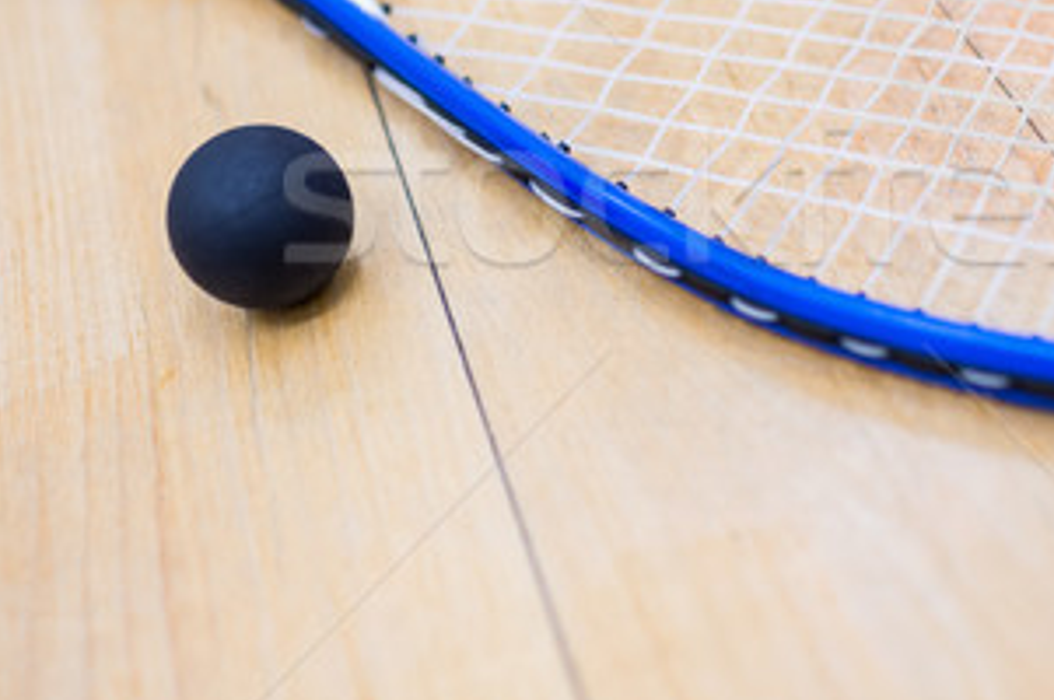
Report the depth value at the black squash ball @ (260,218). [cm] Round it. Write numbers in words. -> forty-three centimetres
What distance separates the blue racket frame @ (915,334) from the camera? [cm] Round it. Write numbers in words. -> forty centimetres
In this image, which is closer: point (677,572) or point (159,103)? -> point (677,572)
